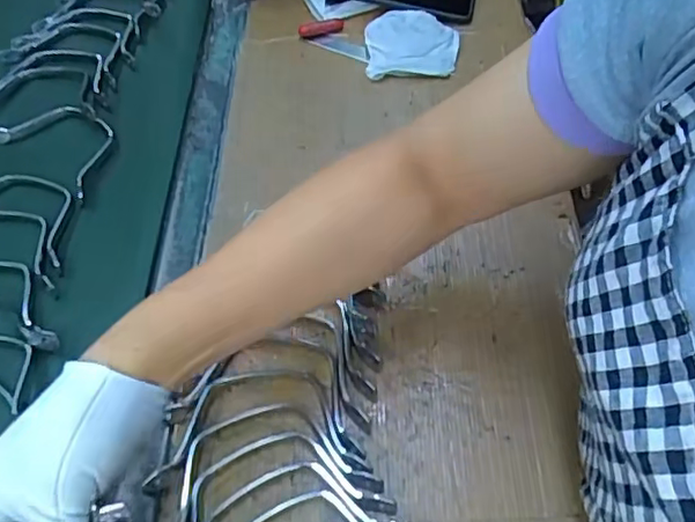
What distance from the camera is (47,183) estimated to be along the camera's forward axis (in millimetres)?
591

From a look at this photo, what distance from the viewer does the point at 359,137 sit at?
611 millimetres

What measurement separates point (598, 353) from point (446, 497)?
7.60 inches

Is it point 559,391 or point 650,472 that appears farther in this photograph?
point 559,391

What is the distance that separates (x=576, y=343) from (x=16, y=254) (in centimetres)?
46.6

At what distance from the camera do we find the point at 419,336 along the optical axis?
1.623 ft

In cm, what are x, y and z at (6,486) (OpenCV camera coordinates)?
(-15.8, 10.3, 32.7)

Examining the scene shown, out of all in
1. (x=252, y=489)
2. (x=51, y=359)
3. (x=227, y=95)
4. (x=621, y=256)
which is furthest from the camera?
(x=227, y=95)

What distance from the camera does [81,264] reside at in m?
0.56

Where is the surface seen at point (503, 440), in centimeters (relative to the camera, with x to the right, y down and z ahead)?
(10.8, 12.1, 45.5)

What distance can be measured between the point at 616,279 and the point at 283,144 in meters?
0.40

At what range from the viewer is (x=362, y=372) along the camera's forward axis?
0.48 meters

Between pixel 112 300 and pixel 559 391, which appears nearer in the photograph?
pixel 559 391

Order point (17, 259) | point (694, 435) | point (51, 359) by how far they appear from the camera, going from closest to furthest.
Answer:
point (694, 435) → point (51, 359) → point (17, 259)

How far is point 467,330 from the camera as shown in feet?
1.62

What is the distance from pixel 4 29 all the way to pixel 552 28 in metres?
0.71

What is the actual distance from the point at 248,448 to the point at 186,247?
0.598 feet

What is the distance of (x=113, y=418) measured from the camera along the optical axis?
34.2 cm

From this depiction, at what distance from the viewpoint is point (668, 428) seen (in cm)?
24.4

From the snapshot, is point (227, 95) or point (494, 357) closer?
point (494, 357)

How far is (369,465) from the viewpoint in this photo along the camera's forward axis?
0.44 m

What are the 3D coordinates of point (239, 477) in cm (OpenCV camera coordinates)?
(-7.0, 14.0, 45.2)

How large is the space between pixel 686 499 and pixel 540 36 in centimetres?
20.3
